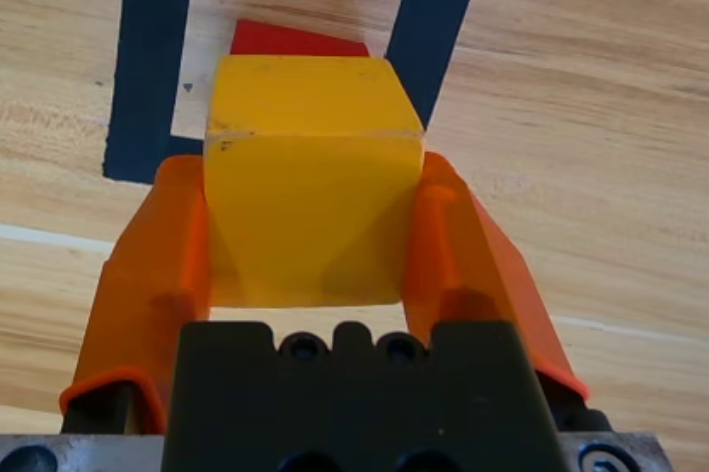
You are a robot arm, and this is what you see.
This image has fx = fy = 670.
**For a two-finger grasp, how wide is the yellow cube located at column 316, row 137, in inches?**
1.6 in, roughly.

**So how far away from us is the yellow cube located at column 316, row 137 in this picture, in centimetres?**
The yellow cube located at column 316, row 137 sits about 12.0 cm away.

